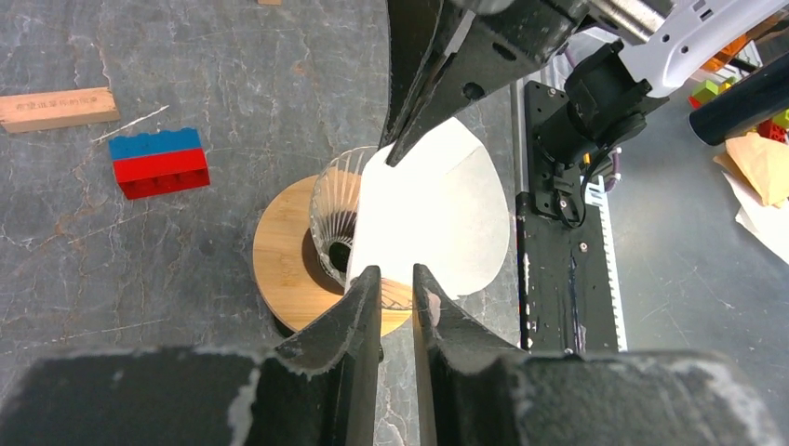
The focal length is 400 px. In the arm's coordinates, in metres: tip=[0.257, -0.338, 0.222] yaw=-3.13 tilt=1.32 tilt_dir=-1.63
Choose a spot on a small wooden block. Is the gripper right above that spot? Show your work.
Small wooden block: at (33, 111)
Spot straight below the gripper: (324, 347)
Offset right in the image ~ -0.242 m
Offset up in the image ~ 0.165 m
Image right, in the arm's axes = (cos(yaw), sin(yaw)) = (cos(-3.13), sin(-3.13)) = (-1.000, -0.012)
Image up, in the arm's axes = (-sin(yaw), cos(yaw)) = (0.012, -1.000)
Move = offset right * image right + offset up * image up = -0.242 * (-1.000, -0.012) + 0.165 * (0.012, -1.000) = (0.244, -0.162) m
Goal = tip + move = (0.257, -0.338) + (0.244, -0.162) = (0.501, -0.500) m
Length of the move = sqrt(0.244**2 + (-0.162)**2) = 0.293 m
Lined up (within 0.02 m)? 0.293 >= 0.02, so no
